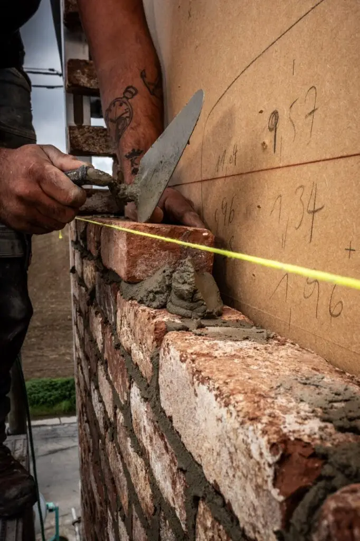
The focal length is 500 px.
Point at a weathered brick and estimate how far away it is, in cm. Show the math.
Position in the image: (158, 454)
Opposite edges: (131, 386), (185, 528)
Span in pixels = √((185 - 131)² + (528 - 386)²) = 152 px
Real span ≈ 12.7 cm
Depth = focal length · real span / span in pixels = 500 · 12.7 / 152 = 41.8 cm
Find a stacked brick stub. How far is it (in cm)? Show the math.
Position in the image: (150, 250)
Opposite edges: (101, 249), (212, 245)
Span in pixels = √((212 - 101)² + (249 - 245)²) = 111 px
Real span ≈ 11.2 cm
Depth = focal length · real span / span in pixels = 500 · 11.2 / 111 = 50.5 cm
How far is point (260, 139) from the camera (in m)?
0.46
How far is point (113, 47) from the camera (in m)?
0.75
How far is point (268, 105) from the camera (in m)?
0.45
